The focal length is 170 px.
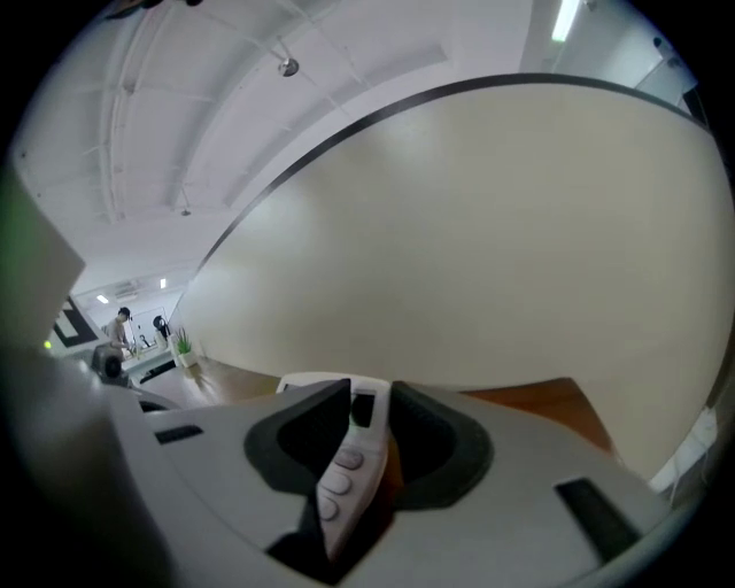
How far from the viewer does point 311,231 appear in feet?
0.54

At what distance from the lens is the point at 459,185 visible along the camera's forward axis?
10.5cm

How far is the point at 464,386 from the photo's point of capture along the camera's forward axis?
0.421 ft

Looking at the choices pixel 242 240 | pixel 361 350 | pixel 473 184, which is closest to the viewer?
pixel 473 184

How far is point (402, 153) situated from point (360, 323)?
0.15 m

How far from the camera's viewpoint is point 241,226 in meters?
0.22

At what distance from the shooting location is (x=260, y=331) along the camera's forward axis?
24.1cm

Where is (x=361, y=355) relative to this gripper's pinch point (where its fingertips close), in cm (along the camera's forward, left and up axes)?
(5.9, 0.1, -0.9)

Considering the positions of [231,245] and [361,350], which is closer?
[361,350]

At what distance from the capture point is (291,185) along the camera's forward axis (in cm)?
16.7

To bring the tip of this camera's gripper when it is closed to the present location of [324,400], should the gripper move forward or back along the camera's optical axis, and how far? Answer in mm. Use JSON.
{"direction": "back", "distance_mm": 32}

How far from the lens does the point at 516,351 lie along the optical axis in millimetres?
107

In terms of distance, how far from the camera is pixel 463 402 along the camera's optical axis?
0.216 feet

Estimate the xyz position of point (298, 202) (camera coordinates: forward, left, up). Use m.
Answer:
(0.166, 0.077, 0.097)

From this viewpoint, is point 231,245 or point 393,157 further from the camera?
point 231,245

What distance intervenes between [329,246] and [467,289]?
0.410ft

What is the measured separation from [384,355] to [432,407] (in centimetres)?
9.0

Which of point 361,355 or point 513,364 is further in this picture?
point 361,355

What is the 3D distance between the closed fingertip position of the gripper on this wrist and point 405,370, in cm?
6.1

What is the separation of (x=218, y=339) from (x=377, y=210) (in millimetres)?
482

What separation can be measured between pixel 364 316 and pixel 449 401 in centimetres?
10.1

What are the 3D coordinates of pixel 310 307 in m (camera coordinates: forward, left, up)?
(0.183, 0.064, -0.015)

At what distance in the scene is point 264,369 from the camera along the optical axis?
260 millimetres

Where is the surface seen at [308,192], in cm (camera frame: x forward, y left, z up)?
(15.9, 6.3, 10.4)

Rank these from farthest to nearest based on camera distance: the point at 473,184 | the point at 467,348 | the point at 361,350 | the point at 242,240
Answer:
the point at 242,240
the point at 361,350
the point at 467,348
the point at 473,184

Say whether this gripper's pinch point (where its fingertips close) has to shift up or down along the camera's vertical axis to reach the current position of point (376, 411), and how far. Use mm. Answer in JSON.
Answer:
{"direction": "down", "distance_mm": 21}

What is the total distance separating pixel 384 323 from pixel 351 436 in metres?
0.09
